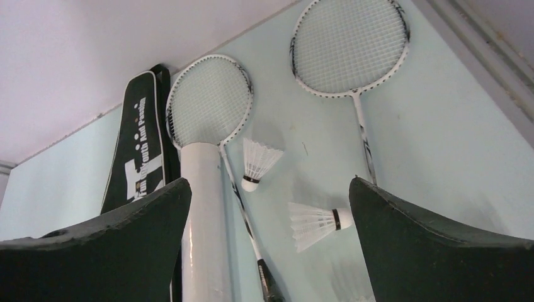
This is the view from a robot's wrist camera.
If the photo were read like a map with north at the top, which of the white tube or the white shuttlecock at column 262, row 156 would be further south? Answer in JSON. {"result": "the white tube"}
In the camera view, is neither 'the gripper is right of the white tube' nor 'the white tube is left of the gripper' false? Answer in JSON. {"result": "yes"}
